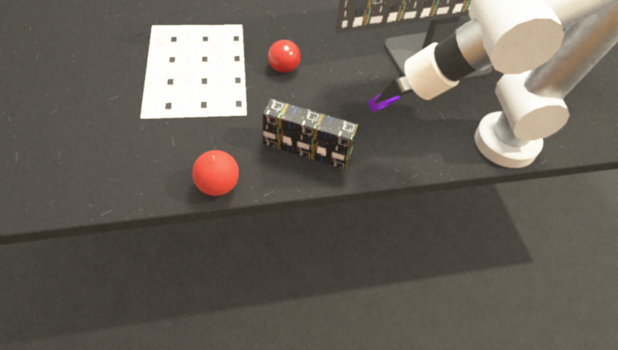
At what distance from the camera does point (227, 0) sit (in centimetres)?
122.2

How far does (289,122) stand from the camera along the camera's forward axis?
87.4cm

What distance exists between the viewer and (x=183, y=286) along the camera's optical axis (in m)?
1.412

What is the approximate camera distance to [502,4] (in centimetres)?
65.3

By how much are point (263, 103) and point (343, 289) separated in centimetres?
68.2

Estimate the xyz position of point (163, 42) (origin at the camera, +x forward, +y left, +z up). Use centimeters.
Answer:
(110.8, 33.4, 30.4)

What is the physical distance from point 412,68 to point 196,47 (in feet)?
1.814

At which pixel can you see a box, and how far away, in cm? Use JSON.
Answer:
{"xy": [308, 133], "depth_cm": 88.2}

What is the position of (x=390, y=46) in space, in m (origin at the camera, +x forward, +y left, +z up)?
(1.144, -0.193, 0.305)

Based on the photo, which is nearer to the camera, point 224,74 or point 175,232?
point 224,74

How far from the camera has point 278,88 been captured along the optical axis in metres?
1.045

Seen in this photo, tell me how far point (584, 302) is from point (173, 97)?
1.338 m

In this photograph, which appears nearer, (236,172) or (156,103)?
(236,172)

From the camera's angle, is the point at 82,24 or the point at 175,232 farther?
the point at 175,232

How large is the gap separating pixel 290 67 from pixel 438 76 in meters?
0.392

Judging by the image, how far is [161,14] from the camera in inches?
46.04

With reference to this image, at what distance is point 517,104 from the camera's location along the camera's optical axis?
33.96 inches

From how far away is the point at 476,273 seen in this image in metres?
1.507
